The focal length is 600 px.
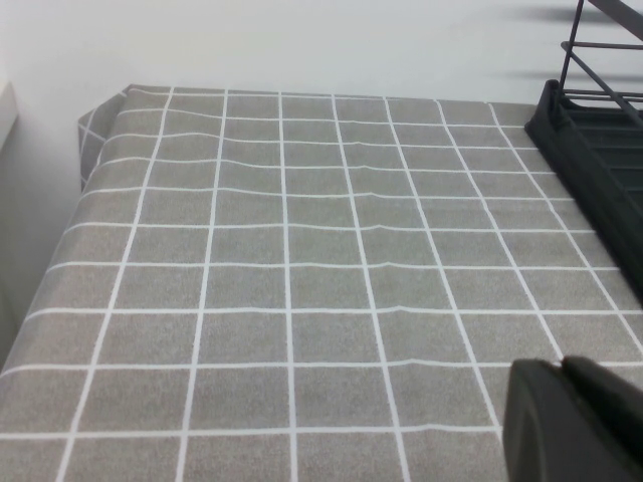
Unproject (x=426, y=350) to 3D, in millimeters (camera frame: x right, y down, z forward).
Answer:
(59, 56, 331)

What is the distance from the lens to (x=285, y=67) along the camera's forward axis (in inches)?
21.98

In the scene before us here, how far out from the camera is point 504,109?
0.578 meters

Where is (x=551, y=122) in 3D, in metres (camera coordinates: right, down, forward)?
(0.194, -0.106, 0.508)

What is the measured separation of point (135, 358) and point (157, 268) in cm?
7.3

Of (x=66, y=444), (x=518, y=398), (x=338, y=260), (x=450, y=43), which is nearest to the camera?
(x=518, y=398)

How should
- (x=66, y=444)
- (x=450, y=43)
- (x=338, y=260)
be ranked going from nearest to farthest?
1. (x=66, y=444)
2. (x=338, y=260)
3. (x=450, y=43)

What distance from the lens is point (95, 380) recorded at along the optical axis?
302 mm

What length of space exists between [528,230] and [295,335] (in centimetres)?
19.6

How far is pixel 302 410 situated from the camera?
0.295m

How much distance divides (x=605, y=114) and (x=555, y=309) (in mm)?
245

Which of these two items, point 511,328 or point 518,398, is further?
point 511,328

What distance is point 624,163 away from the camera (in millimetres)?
475

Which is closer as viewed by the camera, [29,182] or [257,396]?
[257,396]

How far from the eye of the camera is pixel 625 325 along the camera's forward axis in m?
0.356

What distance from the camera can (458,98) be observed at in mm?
577

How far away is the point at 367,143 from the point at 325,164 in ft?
0.173

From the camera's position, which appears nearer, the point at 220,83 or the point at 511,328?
the point at 511,328

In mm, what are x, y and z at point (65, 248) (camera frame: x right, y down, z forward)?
(-159, 0, 387)

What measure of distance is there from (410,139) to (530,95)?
0.137m

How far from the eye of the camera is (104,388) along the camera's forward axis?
0.978 ft

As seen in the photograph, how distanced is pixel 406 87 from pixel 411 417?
36.2 cm

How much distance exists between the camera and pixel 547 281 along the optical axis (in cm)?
38.4
